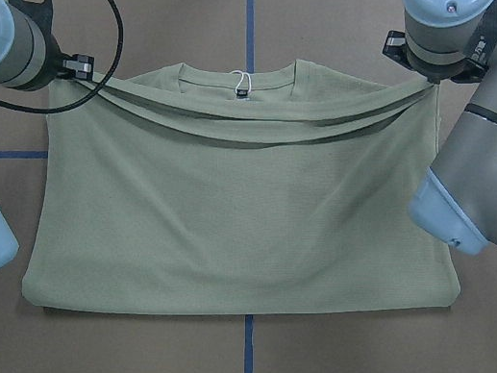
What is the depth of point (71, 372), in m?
0.80
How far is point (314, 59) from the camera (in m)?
0.95
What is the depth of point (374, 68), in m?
0.95
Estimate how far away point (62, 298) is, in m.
0.81
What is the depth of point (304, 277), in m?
0.82
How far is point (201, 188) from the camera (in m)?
0.87
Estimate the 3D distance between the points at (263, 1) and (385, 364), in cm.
55.0
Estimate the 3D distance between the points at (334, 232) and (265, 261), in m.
0.09
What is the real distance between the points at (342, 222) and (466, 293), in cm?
17.5
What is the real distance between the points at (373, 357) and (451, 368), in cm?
9.3
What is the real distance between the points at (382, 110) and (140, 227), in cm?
35.0
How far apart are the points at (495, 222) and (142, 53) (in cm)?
59.6
